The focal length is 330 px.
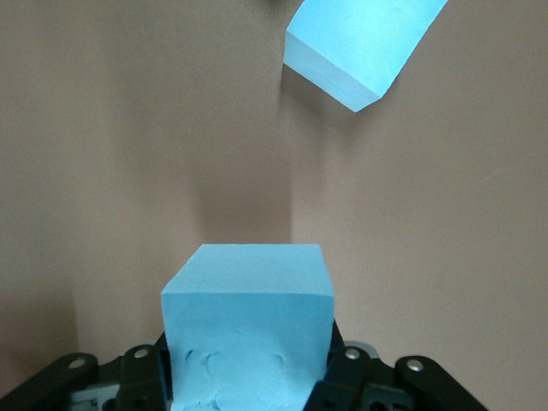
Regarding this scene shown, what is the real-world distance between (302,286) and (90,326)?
0.213 metres

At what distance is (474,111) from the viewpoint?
0.760ft

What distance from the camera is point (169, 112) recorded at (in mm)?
230

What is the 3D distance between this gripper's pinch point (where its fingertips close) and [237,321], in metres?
0.054

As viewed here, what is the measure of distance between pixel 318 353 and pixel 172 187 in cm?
16.4

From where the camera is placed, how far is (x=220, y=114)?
0.755 ft

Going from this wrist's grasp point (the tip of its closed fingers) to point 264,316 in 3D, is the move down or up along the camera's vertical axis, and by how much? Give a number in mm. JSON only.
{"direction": "up", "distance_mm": 25}

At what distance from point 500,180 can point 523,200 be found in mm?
24

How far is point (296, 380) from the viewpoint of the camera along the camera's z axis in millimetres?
119

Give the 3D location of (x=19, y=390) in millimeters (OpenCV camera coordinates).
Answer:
(-74, 52, 95)

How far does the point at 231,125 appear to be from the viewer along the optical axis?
0.759 feet

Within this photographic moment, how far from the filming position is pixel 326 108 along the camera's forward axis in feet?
0.756

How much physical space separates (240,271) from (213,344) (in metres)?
0.029

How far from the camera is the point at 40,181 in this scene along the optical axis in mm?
236

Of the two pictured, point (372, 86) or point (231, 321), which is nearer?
point (231, 321)

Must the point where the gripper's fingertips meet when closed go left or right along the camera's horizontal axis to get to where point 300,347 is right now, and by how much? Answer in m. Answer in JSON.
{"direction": "right", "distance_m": 0.019}

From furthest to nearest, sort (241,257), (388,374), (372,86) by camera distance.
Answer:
1. (372,86)
2. (241,257)
3. (388,374)

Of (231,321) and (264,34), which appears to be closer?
(231,321)

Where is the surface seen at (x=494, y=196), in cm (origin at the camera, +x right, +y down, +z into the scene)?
(15.9, -0.9, 24.1)

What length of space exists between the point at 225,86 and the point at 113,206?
11.8 cm

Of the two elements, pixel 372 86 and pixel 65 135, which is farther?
pixel 65 135

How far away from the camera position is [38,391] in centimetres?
9.4

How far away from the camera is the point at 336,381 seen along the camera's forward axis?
0.095 meters

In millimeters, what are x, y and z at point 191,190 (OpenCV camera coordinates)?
(-61, -13, 238)

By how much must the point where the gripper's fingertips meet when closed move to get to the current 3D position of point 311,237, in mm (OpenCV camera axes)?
(36, -41, 80)

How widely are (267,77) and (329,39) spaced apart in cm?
6.8

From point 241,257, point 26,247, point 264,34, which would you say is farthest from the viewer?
point 26,247
